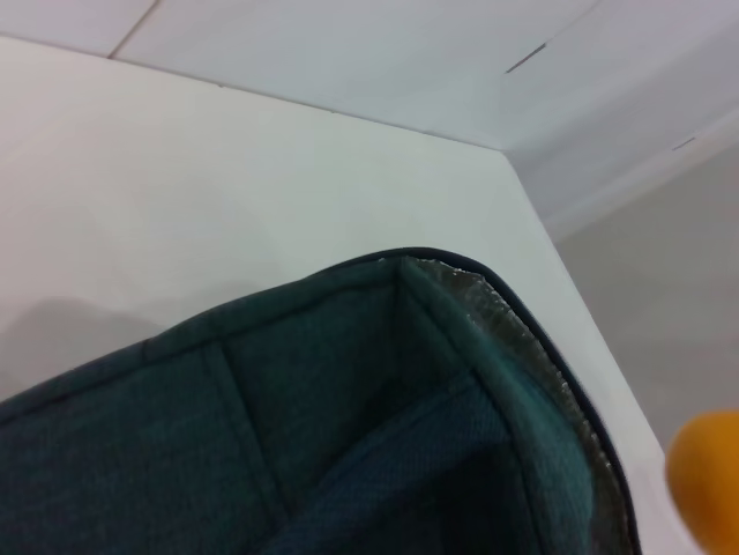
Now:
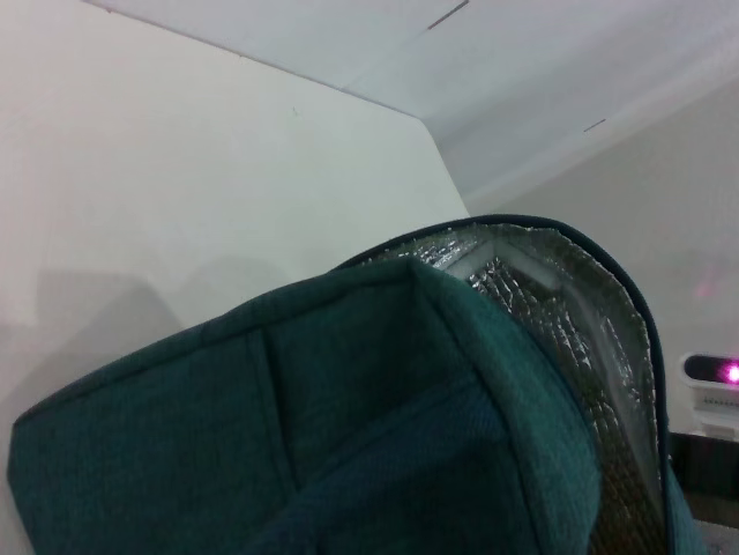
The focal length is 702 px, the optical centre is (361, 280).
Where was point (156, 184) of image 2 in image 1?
[263, 235]
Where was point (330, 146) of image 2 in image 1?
[414, 185]
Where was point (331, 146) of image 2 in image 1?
[415, 185]
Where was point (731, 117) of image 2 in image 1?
out of view
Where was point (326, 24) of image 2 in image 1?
[409, 77]
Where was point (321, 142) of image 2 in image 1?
[406, 183]
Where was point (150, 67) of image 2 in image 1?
[256, 130]
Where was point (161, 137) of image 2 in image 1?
[266, 192]
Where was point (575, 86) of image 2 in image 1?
[658, 109]
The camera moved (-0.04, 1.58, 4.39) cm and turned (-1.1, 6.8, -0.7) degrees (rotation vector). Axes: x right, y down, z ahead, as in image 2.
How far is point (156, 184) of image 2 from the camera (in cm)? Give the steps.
In image 1: (263, 235)
Lens distortion: small
Corrected for the turn = (263, 235) rotated by (1.1, -6.8, 0.7) degrees = (177, 218)
Disparity in y = 218 - 184 = 34 px
Pixels from centre = 218 - 280 = -62 px
Depth = (focal length * move down - pixels from centre * move ahead) / disparity = (702 * 1.58 - (-62) * 4.39) / 34 = (1109.16 - (-272.18)) / 34 = 1381.34 / 34 = 40.6 cm
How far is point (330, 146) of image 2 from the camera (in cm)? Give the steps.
In image 1: (414, 185)
Lens distortion: small
Corrected for the turn = (414, 185) rotated by (1.1, -6.8, 0.7) degrees = (332, 172)
Disparity in y = 172 - 146 = 26 px
Pixels from centre = 172 - 280 = -108 px
Depth = (focal length * move down - pixels from centre * move ahead) / disparity = (702 * 1.58 - (-108) * 4.39) / 26 = (1109.16 - (-474.12)) / 26 = 1583.28 / 26 = 60.9 cm
